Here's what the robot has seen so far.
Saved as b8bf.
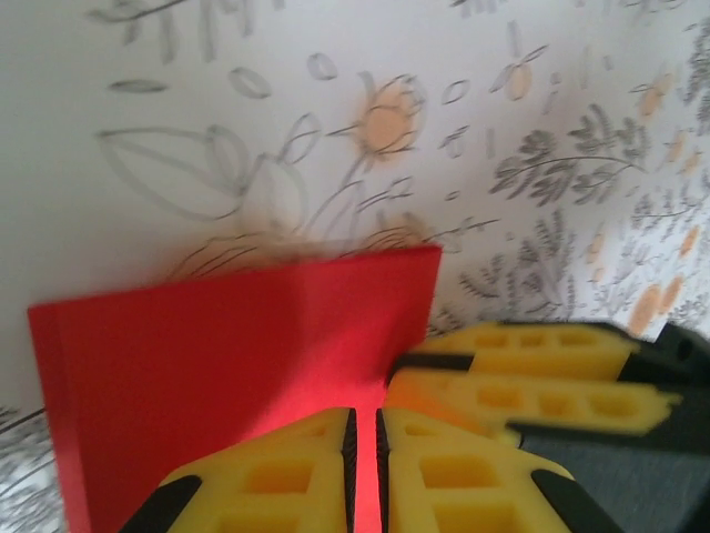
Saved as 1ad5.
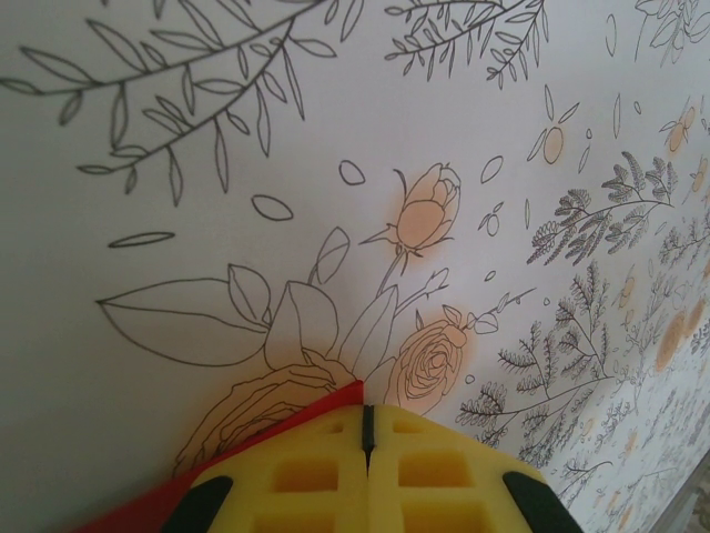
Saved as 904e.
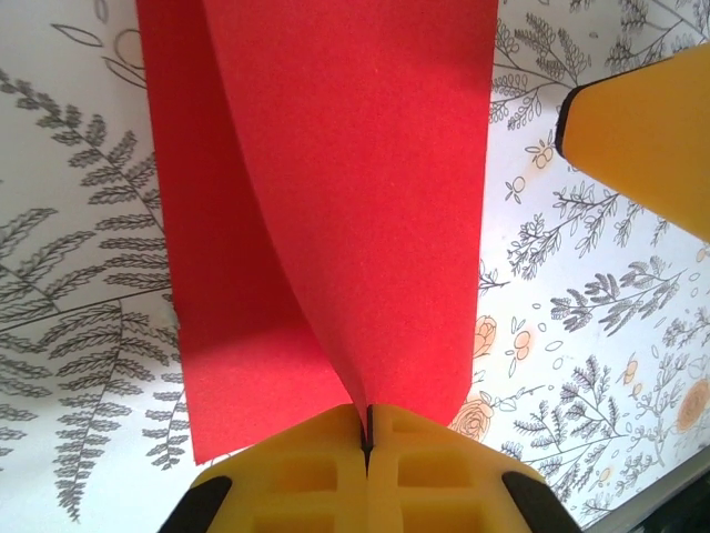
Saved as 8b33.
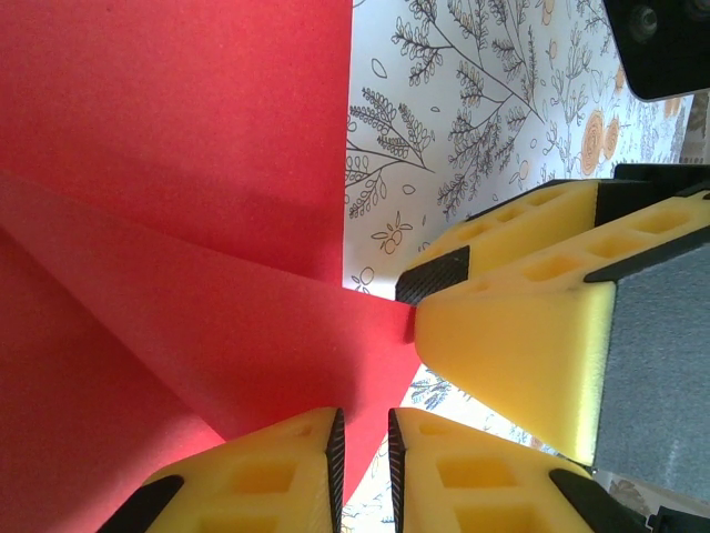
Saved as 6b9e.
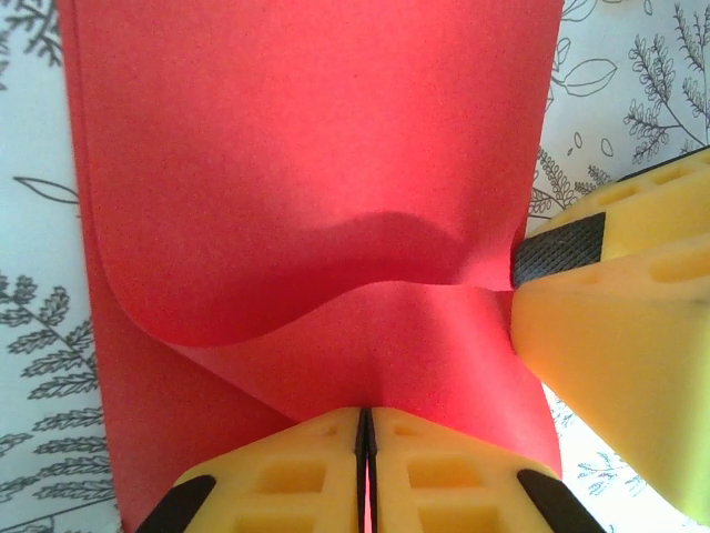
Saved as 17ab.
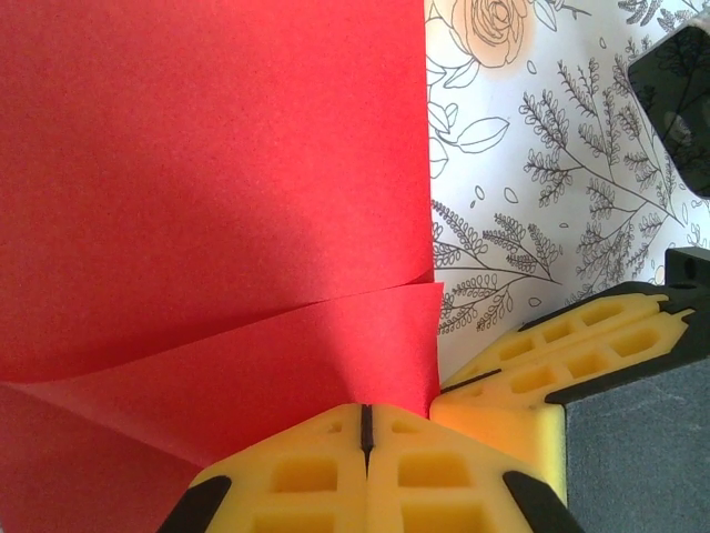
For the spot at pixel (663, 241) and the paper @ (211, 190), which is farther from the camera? The spot at pixel (663, 241)
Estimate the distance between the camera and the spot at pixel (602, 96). 0.144 m
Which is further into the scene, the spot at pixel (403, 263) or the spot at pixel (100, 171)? The spot at pixel (403, 263)
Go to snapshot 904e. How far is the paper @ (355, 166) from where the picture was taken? 0.115 m
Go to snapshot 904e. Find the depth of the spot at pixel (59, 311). 0.092 m
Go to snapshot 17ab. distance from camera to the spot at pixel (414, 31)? 0.100 m
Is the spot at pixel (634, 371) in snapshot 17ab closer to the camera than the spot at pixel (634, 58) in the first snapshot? Yes
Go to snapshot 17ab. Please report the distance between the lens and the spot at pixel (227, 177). 0.082 m
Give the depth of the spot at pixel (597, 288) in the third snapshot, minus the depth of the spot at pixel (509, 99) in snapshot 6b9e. 0.097 m
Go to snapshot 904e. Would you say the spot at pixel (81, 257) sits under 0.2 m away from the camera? Yes
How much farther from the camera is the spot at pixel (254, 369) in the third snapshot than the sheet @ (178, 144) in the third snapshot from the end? 0.036 m
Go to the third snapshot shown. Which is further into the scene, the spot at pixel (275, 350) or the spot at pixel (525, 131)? The spot at pixel (525, 131)
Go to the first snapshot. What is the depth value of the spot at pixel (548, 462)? 0.065 m
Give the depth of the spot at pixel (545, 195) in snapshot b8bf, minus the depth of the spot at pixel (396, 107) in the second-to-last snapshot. 0.067 m
